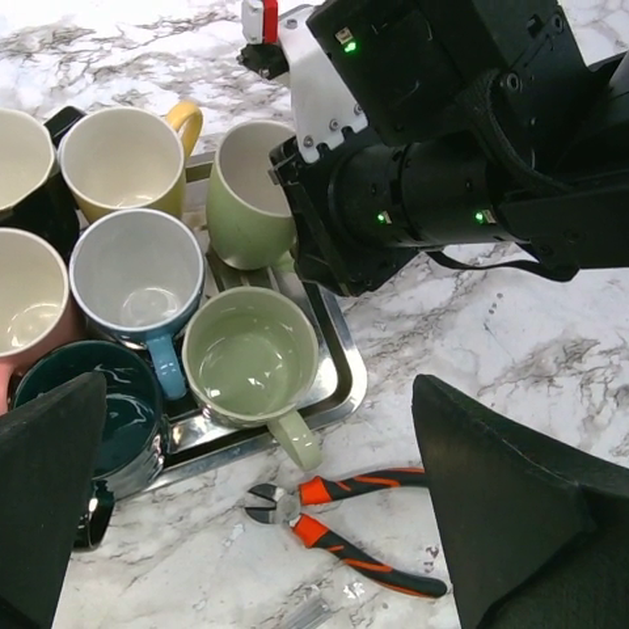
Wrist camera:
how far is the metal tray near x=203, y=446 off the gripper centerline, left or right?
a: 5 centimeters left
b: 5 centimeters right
a
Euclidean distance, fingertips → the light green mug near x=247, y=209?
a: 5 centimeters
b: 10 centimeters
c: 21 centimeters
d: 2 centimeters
c
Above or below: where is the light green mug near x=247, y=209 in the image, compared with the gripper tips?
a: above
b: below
a
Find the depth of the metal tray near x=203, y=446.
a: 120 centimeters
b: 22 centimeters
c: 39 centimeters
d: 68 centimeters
c
